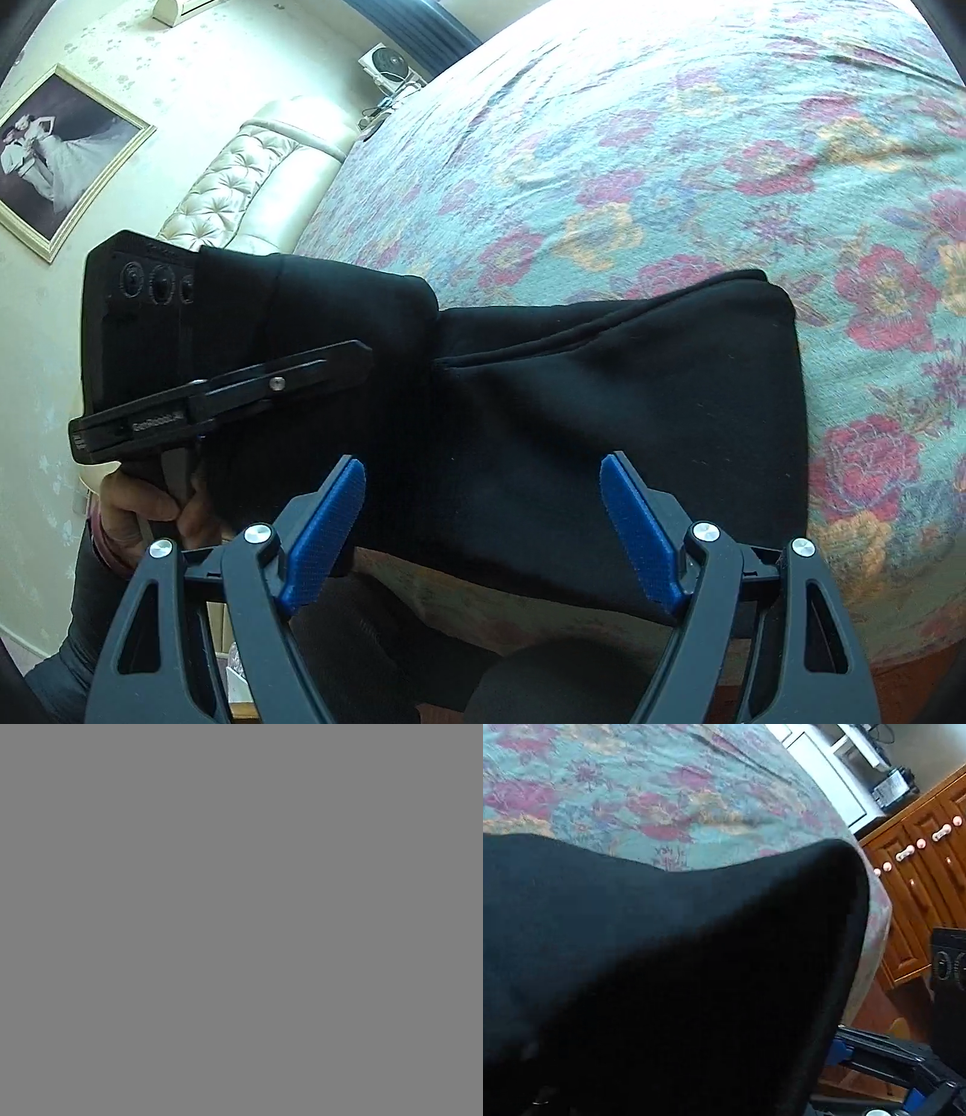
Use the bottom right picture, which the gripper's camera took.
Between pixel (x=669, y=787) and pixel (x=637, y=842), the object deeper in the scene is pixel (x=669, y=787).
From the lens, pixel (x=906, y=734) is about 151 centimetres away.
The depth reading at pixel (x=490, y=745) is 25 centimetres.
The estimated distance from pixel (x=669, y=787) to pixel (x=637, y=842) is 11 centimetres.
